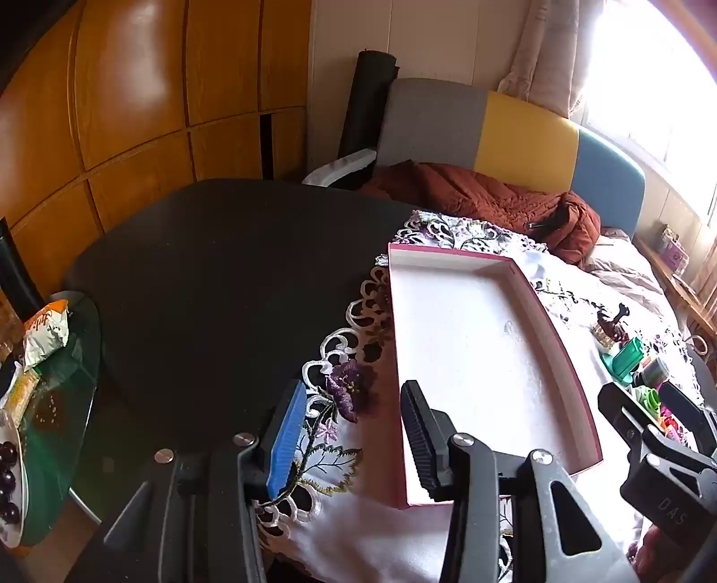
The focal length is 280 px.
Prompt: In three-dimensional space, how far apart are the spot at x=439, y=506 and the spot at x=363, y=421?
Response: Approx. 9.3 centimetres.

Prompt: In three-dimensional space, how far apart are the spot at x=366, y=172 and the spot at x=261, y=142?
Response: Approx. 49.3 centimetres.

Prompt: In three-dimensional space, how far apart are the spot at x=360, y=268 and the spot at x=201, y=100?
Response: Approx. 87.6 centimetres.

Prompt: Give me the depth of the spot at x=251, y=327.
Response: Approx. 27.7 centimetres.

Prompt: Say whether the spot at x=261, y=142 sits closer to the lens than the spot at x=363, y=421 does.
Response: No.

